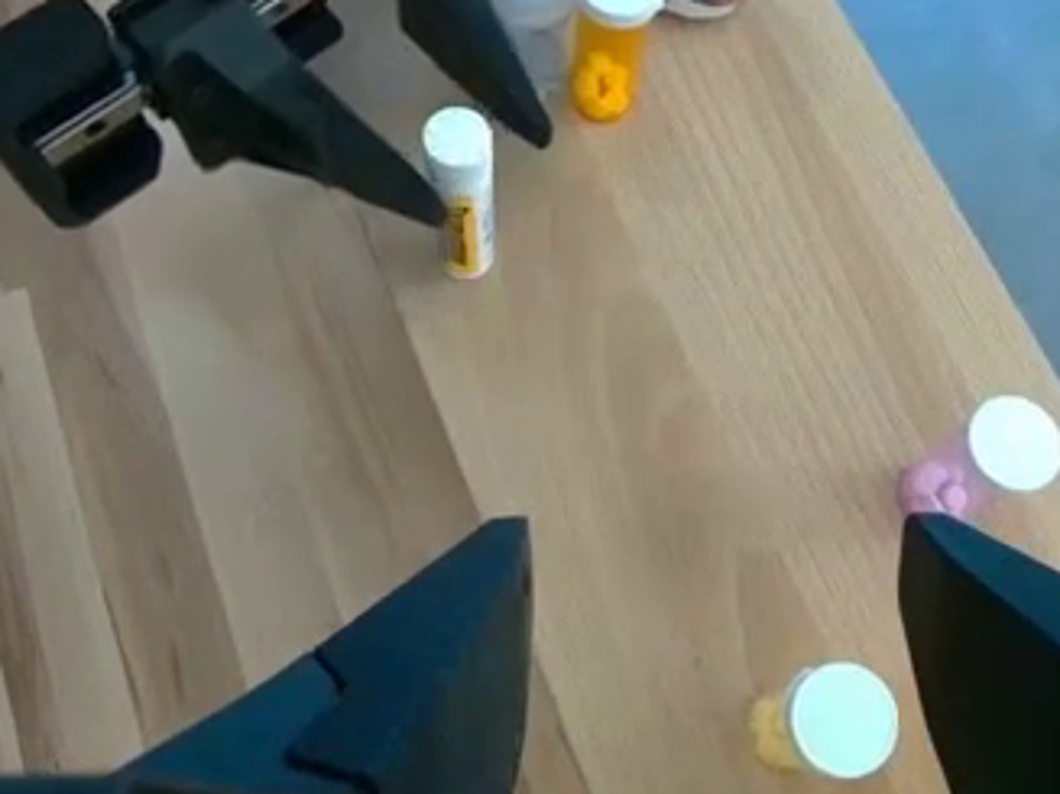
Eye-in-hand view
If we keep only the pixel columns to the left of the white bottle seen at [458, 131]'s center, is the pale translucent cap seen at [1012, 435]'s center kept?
no
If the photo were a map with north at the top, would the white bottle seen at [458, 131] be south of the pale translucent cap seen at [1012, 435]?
no
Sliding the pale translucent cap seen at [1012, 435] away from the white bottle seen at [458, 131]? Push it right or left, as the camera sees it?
right
